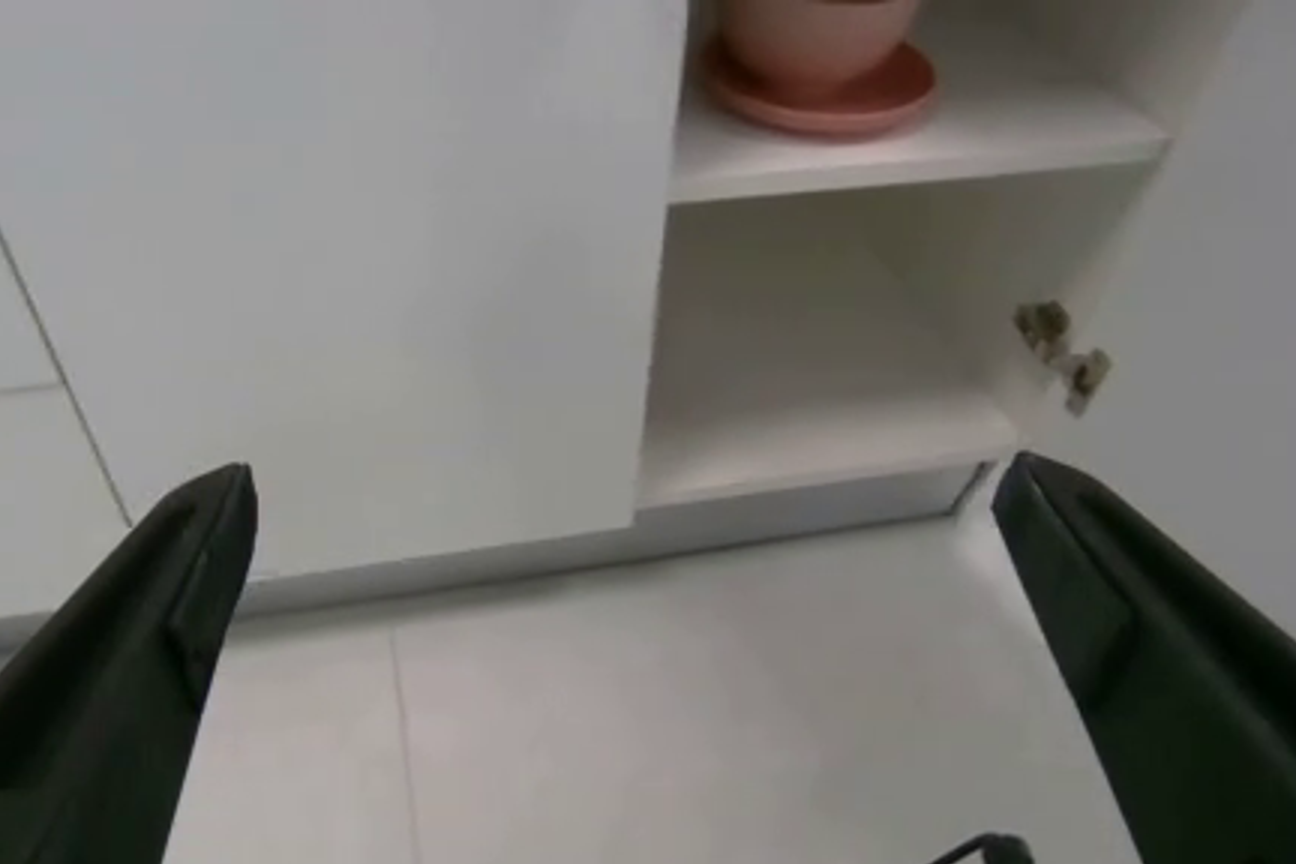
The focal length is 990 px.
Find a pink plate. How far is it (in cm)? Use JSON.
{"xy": [883, 100], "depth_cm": 68.2}
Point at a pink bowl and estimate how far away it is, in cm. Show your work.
Location: (811, 43)
Endpoints: (730, 51), (892, 51)
Span in pixels = 892 - 730 = 162 px
True span ≈ 11.0 cm
Depth = focal length * true span / span in pixels = 990 * 11.0 / 162 = 67.2 cm
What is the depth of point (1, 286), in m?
0.576
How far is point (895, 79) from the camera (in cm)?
70.1
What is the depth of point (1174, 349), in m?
0.731
